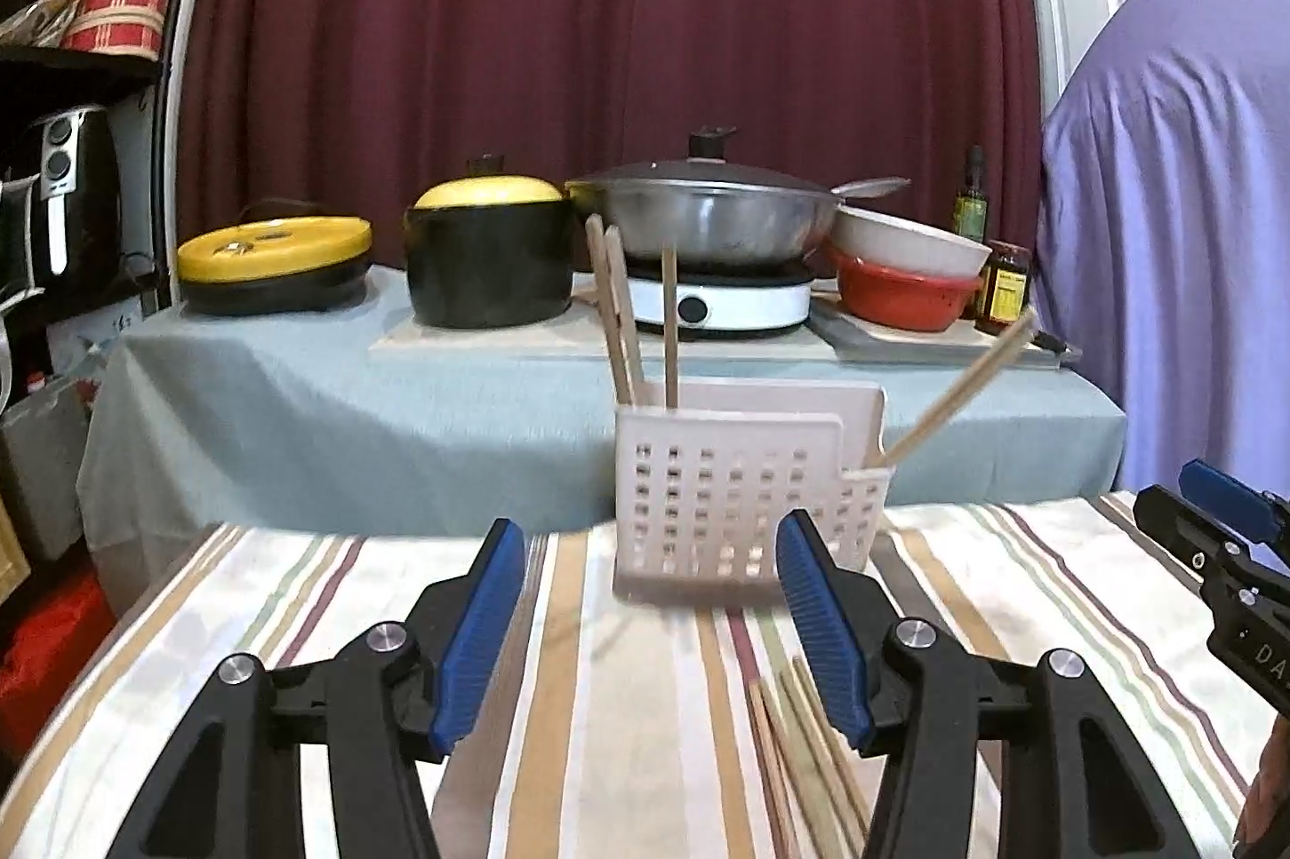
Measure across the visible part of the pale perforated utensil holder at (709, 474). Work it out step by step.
Real size ≈ 15.8 cm
Edges: (751, 604), (755, 380)
Apparent size = sqrt((755 - 751)^2 + (604 - 380)^2) = 224 px
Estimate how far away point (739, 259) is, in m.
0.532
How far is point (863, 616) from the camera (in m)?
0.086
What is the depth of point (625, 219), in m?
0.535
